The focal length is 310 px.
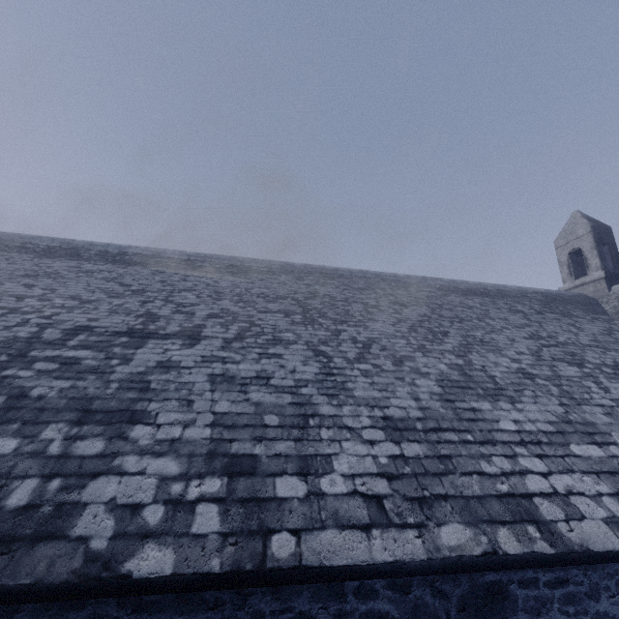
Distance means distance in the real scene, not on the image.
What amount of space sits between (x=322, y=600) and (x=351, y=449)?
1563mm

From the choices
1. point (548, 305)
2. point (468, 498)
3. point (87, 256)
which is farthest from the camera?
point (548, 305)

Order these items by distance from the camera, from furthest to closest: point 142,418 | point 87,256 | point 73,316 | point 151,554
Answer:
point 87,256, point 73,316, point 142,418, point 151,554

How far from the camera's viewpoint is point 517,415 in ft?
17.5

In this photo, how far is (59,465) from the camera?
11.1 ft

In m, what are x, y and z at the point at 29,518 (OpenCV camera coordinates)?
(-2.63, 1.97, 2.91)

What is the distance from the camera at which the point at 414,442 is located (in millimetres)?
4445

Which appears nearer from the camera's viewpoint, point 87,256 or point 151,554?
point 151,554

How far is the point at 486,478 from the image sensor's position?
4.09 meters

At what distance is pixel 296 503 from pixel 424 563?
139 centimetres

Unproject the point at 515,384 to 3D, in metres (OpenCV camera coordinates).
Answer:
(4.09, 1.49, 6.16)

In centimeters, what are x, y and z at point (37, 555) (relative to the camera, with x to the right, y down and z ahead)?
(-235, 212, 267)

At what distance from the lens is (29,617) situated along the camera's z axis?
8.50ft

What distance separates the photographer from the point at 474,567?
3180 mm

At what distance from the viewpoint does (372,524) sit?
10.9 feet

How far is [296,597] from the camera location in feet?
9.75

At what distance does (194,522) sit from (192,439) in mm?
1030

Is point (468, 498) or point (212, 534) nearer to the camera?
point (212, 534)

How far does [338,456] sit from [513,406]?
357 cm

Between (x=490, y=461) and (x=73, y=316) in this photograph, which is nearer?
(x=490, y=461)

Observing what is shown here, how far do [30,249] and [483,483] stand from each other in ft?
40.8

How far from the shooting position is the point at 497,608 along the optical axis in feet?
10.7

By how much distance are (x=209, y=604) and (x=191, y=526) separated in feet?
2.11
